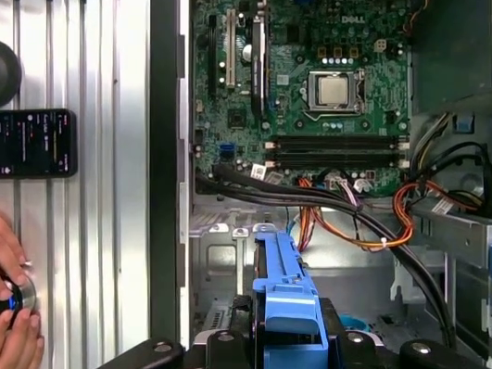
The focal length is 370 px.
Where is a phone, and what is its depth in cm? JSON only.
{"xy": [31, 144], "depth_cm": 41.9}
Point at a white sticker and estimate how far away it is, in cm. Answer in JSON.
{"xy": [258, 171], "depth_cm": 34.8}
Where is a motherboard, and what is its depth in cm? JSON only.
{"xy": [301, 77], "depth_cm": 41.8}
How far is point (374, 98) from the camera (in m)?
0.419
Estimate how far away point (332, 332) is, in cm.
11.9
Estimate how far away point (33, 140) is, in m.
0.419
